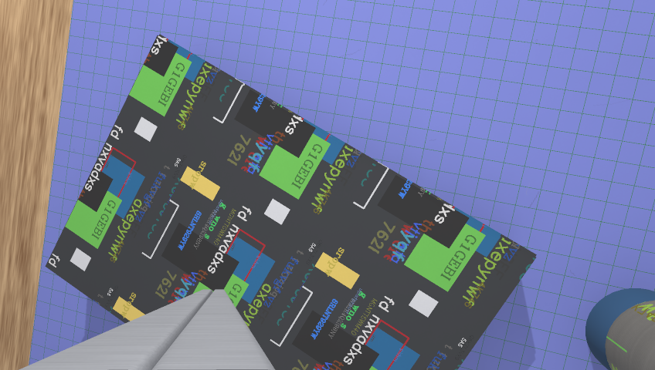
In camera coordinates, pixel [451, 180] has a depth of 0.171 m.
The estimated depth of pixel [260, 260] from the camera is 0.162 m.
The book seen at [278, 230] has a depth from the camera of 0.160 m.
